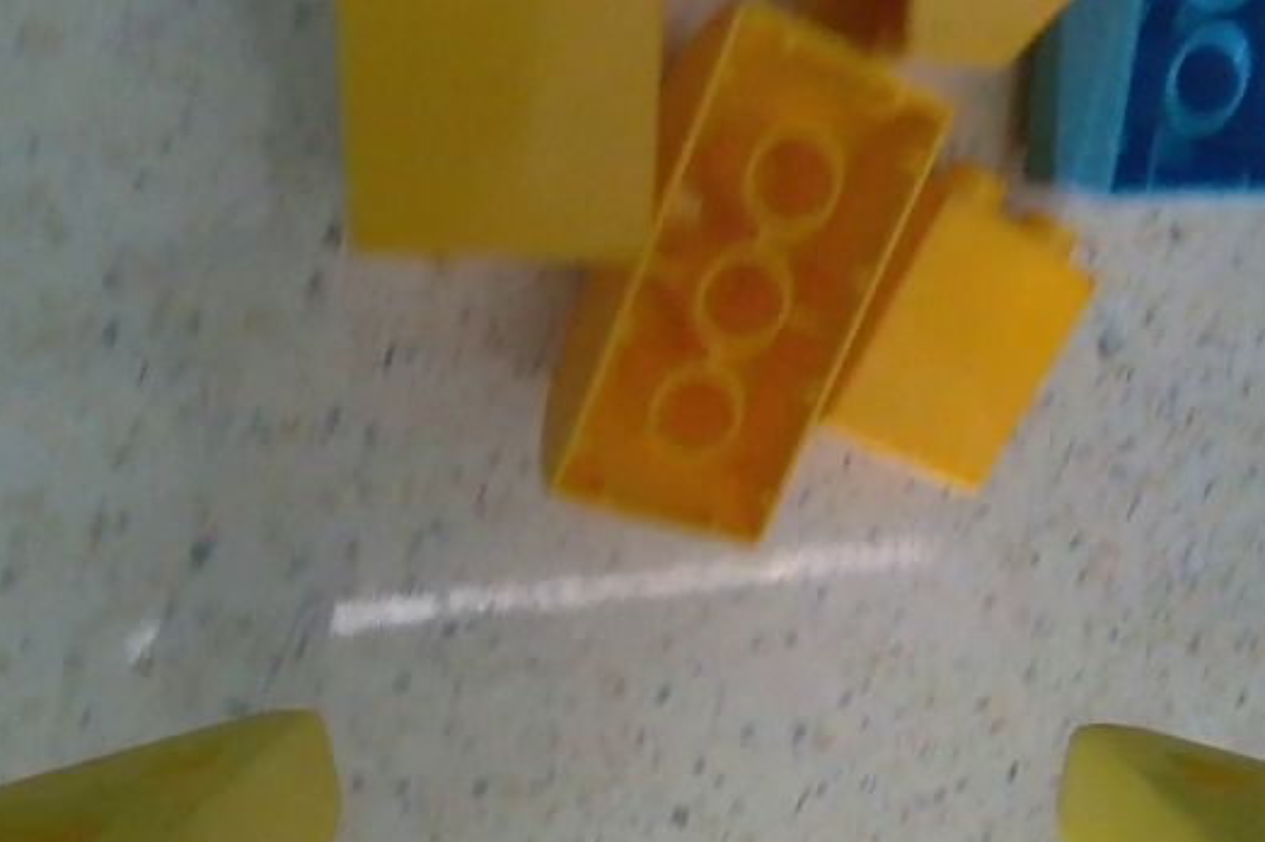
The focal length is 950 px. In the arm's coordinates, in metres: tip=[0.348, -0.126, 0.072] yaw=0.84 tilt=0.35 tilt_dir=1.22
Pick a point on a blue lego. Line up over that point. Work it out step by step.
Blue lego: at (1174, 73)
Going straight down, the gripper lands at: (573, 520)
Error right in the picture: about 0.079 m
Error up in the picture: about 0.064 m
Picture right, in the arm's axes = (cos(yaw), sin(yaw)) = (cos(0.84), sin(0.84)) = (0.667, 0.745)
Picture up, in the arm's axes = (-sin(yaw), cos(yaw)) = (-0.745, 0.667)
Move = error right * picture right + error up * picture up = 0.079 * (0.667, 0.745) + 0.064 * (-0.745, 0.667) = (0.005, 0.102) m
Goal = tip + move = (0.348, -0.126) + (0.005, 0.102) = (0.353, -0.024) m
Distance to move = sqrt(0.005^2 + 0.102^2) = 0.102 m
Lined up before the move (within 0.02 m)? 0.102 >= 0.02, so no
